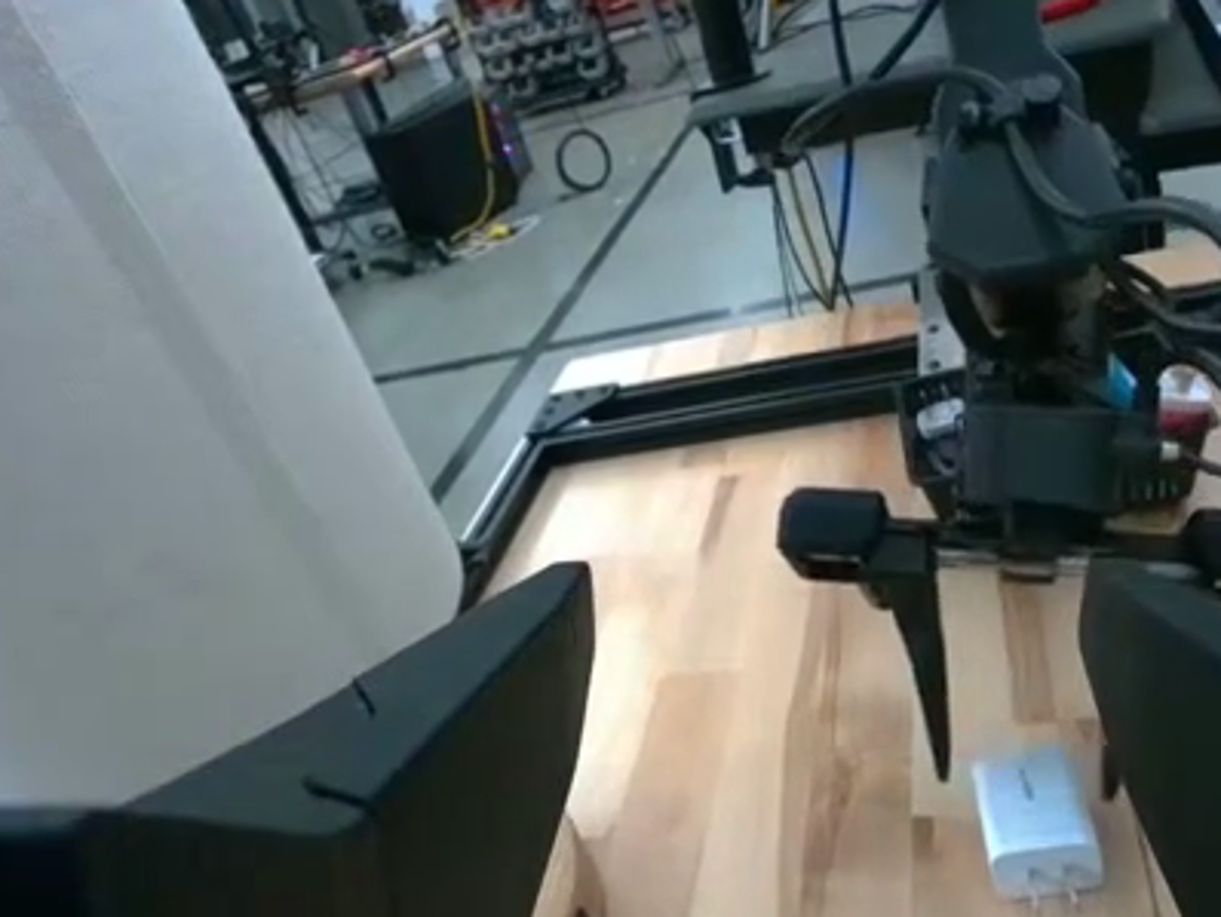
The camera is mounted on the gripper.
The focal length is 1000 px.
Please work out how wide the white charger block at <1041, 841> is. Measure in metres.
0.037
